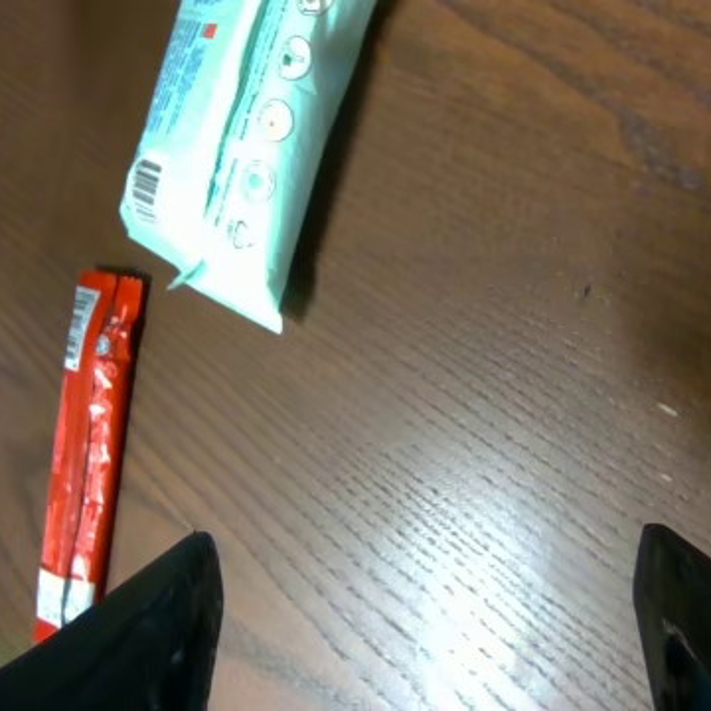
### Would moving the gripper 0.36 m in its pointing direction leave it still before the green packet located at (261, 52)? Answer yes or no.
No

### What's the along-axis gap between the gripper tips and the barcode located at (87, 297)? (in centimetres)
Around 16.7 cm forward.

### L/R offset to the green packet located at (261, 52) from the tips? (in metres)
Looks like 0.050 m left.

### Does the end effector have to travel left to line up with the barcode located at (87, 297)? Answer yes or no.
Yes

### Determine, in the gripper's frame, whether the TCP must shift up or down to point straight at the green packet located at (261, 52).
Move up.

